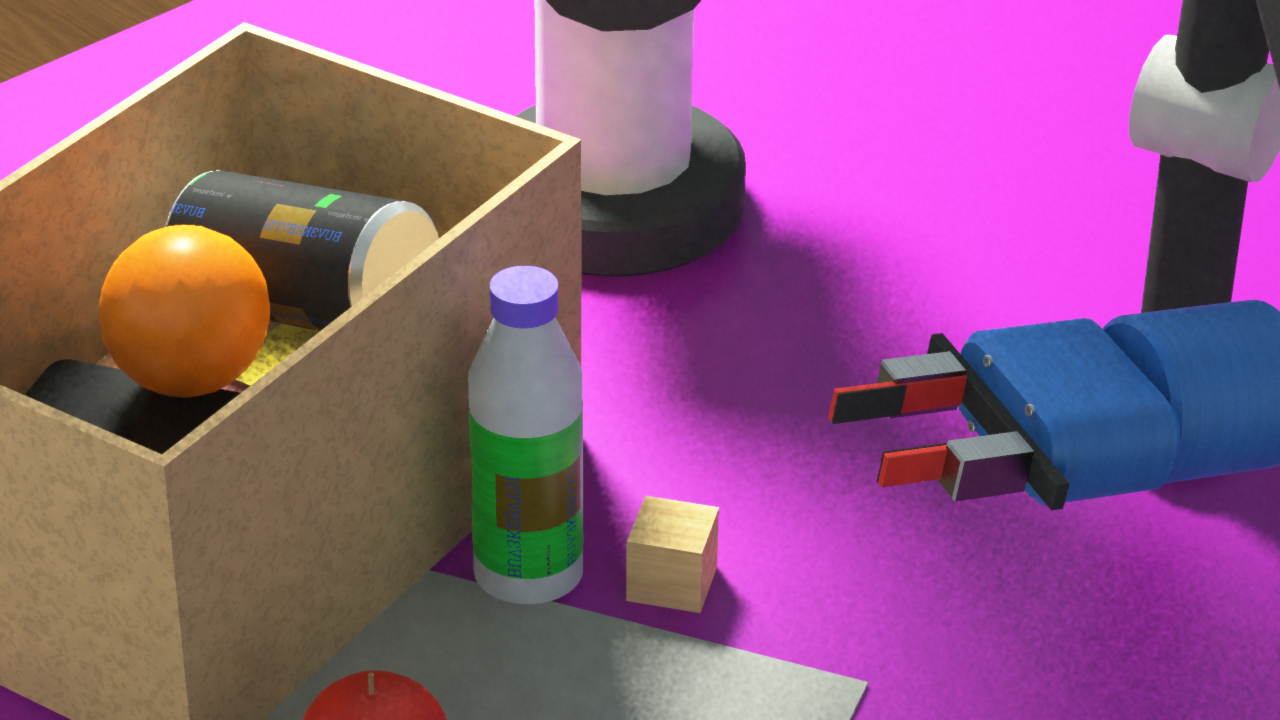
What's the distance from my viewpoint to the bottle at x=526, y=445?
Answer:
about 1.39 metres
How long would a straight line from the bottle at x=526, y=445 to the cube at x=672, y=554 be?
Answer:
about 0.09 metres
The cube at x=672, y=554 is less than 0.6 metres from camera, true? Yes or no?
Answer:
no
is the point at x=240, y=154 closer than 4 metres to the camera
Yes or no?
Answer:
yes
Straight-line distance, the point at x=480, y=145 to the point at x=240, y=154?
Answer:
about 0.15 metres
